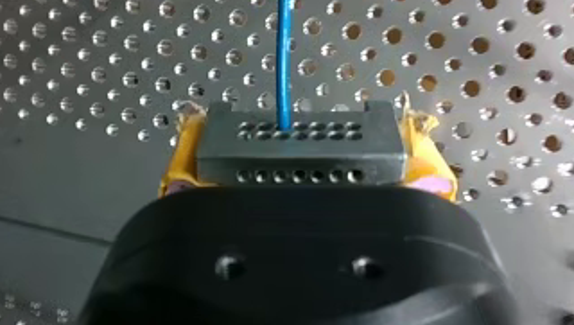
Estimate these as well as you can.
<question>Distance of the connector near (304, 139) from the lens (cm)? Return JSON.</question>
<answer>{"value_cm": 12.6}</answer>
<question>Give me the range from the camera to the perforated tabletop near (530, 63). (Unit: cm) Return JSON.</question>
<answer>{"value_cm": 24.9}</answer>
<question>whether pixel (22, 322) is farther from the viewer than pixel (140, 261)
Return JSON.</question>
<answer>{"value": true}</answer>
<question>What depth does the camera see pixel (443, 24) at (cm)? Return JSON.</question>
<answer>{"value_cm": 25.6}</answer>
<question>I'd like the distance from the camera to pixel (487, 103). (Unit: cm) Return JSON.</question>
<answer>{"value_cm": 25.6}</answer>
